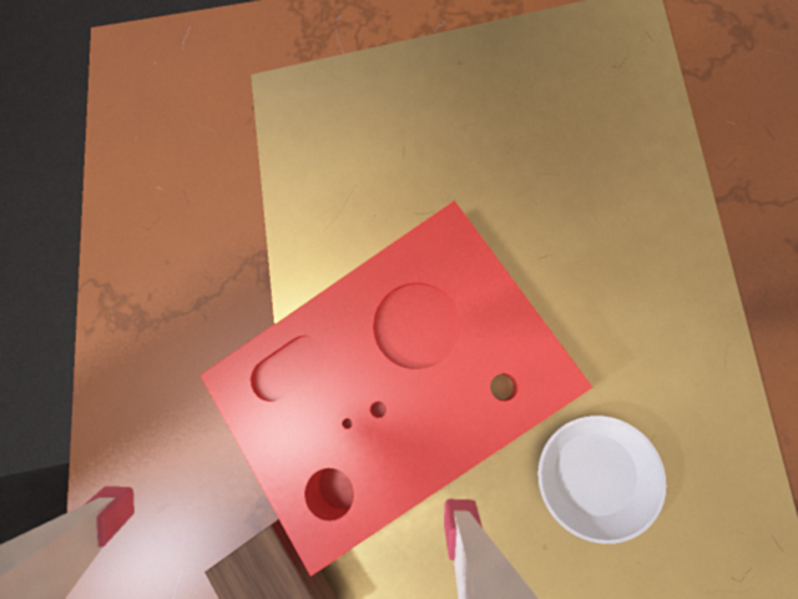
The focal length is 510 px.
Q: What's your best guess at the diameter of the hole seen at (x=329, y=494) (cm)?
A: about 3 cm
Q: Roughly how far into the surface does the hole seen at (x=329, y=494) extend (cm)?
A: about 3 cm
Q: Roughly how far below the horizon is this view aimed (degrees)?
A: about 78 degrees
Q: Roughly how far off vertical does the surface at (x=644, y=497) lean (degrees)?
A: about 41 degrees
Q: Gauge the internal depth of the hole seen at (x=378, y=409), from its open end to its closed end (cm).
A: about 1 cm
